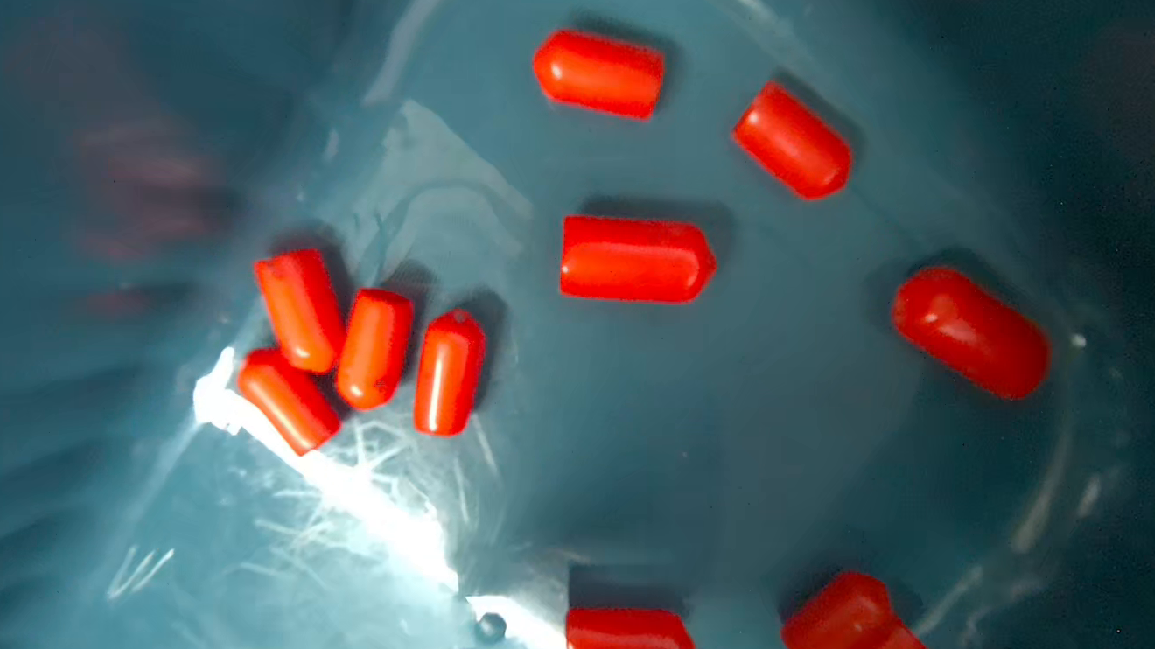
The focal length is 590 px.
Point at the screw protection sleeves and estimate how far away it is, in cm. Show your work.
Pixel: (636, 261)
Opposite edges: (563, 256), (716, 266)
Size in the image = sqrt((716 - 563)^2 + (266 - 256)^2) = 153 px
Actual size: about 2.4 cm
Distance = focal length * actual size / size in the image = 590 * 2.4 / 153 = 9.3 cm
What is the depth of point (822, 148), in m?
0.090
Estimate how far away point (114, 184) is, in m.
0.071
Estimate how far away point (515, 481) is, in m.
0.106
